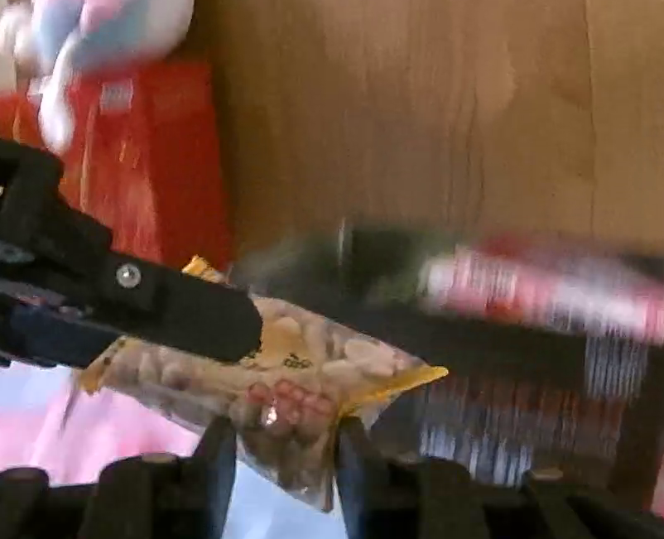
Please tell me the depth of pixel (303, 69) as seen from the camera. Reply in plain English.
It's about 0.490 meters away.
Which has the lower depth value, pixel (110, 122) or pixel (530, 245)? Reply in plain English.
Pixel (530, 245) is closer.
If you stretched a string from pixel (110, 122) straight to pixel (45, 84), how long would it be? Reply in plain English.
I get 0.084 meters.
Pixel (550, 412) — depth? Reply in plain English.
About 0.211 meters.
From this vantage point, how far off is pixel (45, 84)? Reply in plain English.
Approximately 0.472 meters.
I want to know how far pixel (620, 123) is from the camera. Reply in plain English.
I'd estimate 0.387 meters.
